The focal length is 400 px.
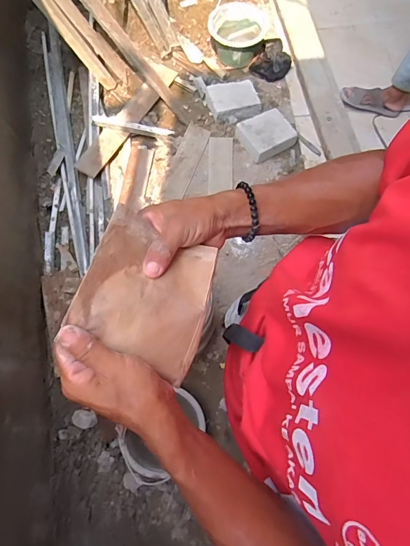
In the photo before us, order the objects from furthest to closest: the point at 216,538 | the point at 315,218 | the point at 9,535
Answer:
the point at 9,535
the point at 315,218
the point at 216,538

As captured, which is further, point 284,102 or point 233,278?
point 284,102

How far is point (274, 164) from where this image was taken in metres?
1.564

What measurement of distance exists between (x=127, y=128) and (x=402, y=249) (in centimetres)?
147.0

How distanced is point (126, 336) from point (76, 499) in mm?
1115

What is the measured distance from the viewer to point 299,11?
1.740 m

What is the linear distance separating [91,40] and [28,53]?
386 millimetres

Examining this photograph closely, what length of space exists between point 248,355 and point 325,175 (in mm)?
229

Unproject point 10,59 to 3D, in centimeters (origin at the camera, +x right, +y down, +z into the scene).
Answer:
(-77.9, -85.5, 159.2)

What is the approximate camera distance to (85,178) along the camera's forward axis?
4.910ft

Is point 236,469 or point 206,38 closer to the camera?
point 236,469

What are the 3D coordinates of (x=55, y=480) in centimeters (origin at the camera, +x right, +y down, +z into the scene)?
(-45.9, 63.6, 121.8)

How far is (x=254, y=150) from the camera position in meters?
1.531

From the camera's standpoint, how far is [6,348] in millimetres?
1092

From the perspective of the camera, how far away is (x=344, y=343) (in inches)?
10.83

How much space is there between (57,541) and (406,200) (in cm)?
135.9

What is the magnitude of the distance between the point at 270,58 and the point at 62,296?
4.178 feet

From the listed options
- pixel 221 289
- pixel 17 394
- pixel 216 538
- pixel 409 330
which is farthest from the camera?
pixel 221 289

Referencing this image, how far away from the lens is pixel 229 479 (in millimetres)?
357

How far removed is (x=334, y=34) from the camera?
171.5cm

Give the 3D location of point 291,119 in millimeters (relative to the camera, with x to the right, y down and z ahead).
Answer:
(349, -622, 1612)

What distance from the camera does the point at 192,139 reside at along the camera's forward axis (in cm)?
156.6

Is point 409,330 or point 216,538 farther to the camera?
point 216,538
